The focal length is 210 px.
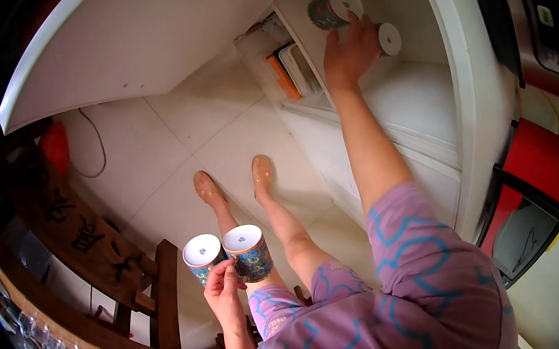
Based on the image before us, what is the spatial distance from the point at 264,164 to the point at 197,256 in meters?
0.639

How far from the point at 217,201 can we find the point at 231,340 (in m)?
0.678

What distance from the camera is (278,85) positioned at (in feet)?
2.526

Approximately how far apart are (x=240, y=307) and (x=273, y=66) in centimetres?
73.6

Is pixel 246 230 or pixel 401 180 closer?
pixel 401 180

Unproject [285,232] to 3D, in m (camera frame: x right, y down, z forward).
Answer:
(0.023, 0.225, 0.793)

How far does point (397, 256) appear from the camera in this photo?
0.196 metres

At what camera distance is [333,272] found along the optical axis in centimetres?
54.8

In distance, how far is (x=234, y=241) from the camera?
0.408 metres

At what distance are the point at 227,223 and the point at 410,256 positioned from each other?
31.25 inches

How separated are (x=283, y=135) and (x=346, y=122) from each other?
2.316 feet

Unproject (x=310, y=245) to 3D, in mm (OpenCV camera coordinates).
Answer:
(106, 245, 692)

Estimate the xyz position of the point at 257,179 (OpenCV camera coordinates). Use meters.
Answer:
(-0.104, 0.024, 0.970)

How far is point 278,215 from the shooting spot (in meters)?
0.854

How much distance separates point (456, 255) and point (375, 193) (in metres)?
0.159

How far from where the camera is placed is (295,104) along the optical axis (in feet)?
2.537

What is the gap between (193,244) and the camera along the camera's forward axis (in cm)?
40.2

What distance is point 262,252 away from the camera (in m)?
0.396

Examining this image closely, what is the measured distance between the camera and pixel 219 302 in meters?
0.298
